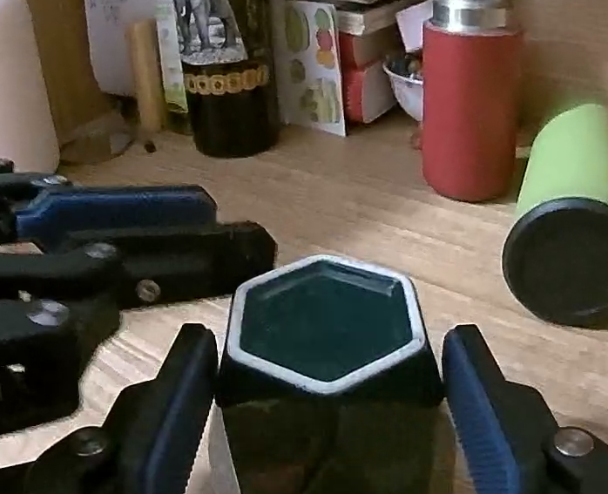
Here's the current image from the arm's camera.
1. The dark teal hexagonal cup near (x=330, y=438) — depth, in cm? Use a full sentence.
The z-distance from the camera to the dark teal hexagonal cup near (x=330, y=438) is 10.2 cm.
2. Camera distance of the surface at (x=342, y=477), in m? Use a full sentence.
The range from the camera to the surface at (x=342, y=477) is 0.106 m.
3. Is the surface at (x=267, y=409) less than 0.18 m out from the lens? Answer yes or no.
Yes.
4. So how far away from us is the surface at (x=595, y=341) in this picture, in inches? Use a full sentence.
The range from the camera to the surface at (x=595, y=341) is 8.6 in.
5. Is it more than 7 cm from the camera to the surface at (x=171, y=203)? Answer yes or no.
Yes.
